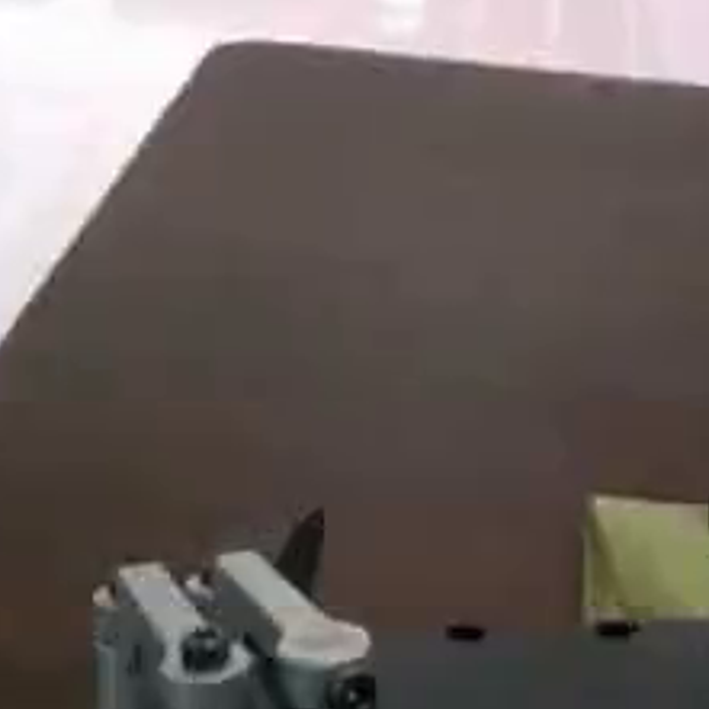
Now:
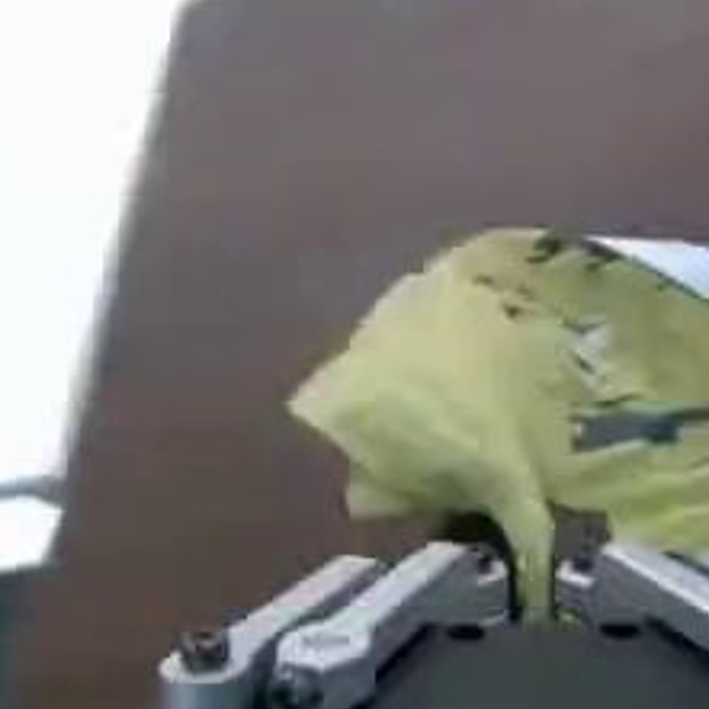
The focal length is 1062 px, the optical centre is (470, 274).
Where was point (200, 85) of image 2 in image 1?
[199, 127]
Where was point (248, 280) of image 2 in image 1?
[172, 323]
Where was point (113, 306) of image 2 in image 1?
[36, 309]
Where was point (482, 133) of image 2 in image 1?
[443, 249]
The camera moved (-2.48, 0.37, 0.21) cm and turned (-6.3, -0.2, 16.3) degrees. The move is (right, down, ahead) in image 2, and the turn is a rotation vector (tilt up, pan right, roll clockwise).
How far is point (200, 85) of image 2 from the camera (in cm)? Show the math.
Match in image 1: (199, 127)
Lens distortion: small
With the camera's turn undone = (199, 127) rotated by (6.3, 0.2, -16.3) degrees = (151, 91)
Disparity in x = 151 - 200 = -49 px
Pixels from centre = 151 - 470 = -319 px
Depth = (focal length × move right - pixels from centre × move ahead) / disparity = (1062 × (-2.48) - (-319) × 0.21) / (-49) = (-2633.76 - (-66.99)) / (-49) = -2566.77 / (-49) = 52.4 cm
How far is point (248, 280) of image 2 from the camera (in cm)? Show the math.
Match in image 1: (172, 323)
Lens distortion: small
With the camera's turn undone = (172, 323) rotated by (6.3, 0.2, -16.3) degrees = (186, 289)
Disparity in x = 186 - 248 = -62 px
Pixels from centre = 186 - 470 = -284 px
Depth = (focal length × move right - pixels from centre × move ahead) / disparity = (1062 × (-2.48) - (-284) × 0.21) / (-62) = (-2633.76 - (-59.64)) / (-62) = -2574.12 / (-62) = 41.5 cm
